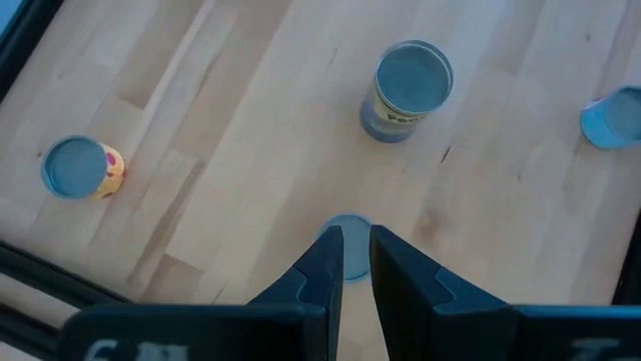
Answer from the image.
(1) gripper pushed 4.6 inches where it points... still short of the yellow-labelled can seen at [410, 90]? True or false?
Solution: True
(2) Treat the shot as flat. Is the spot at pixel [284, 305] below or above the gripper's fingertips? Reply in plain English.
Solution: The spot at pixel [284, 305] appears below the gripper's fingertips in the shot.
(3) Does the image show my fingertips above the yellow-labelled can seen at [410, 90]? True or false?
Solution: False.
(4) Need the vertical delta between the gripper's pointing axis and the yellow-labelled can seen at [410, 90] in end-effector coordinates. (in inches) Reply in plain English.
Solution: To bring the jaws onto the yellow-labelled can seen at [410, 90] vertically in the wrist view, the gripper should travel 1.4 inches up.
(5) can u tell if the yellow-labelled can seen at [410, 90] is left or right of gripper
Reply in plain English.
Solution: The lateral correction needed for the yellow-labelled can seen at [410, 90] is to the right.
